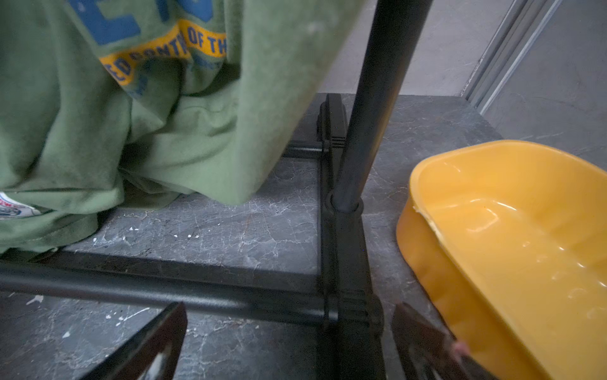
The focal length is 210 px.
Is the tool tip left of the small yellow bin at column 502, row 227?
yes

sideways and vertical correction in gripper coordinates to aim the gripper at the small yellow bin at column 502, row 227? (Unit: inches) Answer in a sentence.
In the gripper's frame, pointing the fingers straight at the small yellow bin at column 502, row 227 calls for a shift of 8.1 inches right and 1.4 inches down.

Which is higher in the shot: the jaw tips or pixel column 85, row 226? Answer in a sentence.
Pixel column 85, row 226 is higher in the shot.

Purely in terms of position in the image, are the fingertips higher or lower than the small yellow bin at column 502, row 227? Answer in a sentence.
The fingertips are lower in the image.

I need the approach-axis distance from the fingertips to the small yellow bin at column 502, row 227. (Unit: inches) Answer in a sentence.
Ignoring sideways offset, the small yellow bin at column 502, row 227 is ahead of the fingertips along the approach axis by 4.3 inches.

